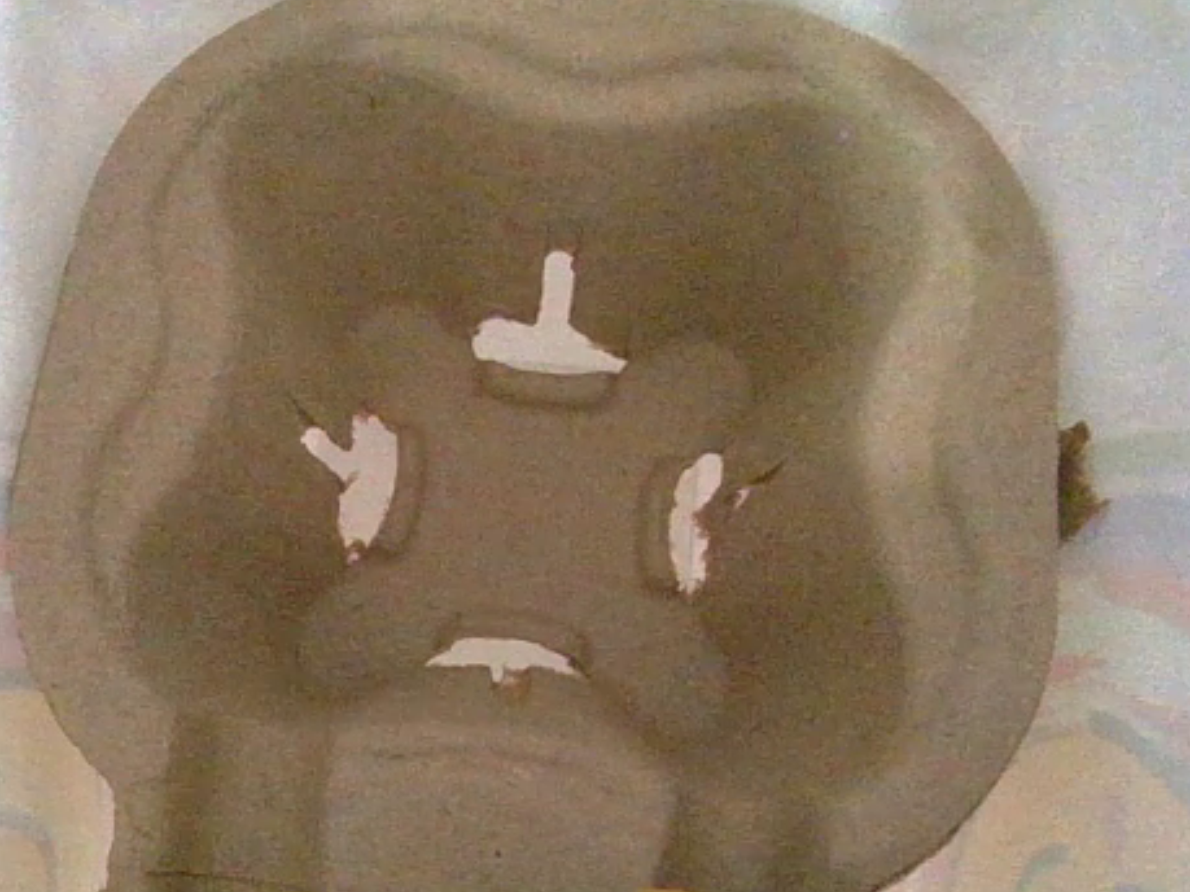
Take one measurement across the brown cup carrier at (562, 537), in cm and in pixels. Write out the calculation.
Physical span ~ 10.5 cm
Edge pixels: (16, 491), (1055, 579)
Span in the image = sqrt((1055 - 16)**2 + (579 - 491)**2) = 1043 px
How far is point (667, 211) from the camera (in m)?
0.129
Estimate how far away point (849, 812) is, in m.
0.095
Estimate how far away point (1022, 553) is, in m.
0.103
